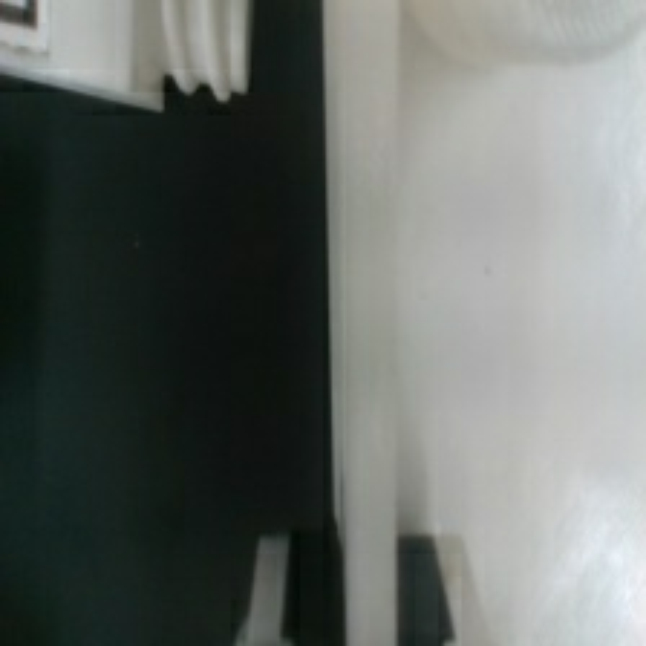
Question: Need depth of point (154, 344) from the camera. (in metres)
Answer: about 0.143 m

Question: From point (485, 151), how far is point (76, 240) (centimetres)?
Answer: about 12.1 cm

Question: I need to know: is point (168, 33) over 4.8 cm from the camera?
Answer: yes

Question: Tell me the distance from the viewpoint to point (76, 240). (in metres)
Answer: about 0.138 m

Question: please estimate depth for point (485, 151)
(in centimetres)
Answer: about 12.7 cm

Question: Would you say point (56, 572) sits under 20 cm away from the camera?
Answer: yes

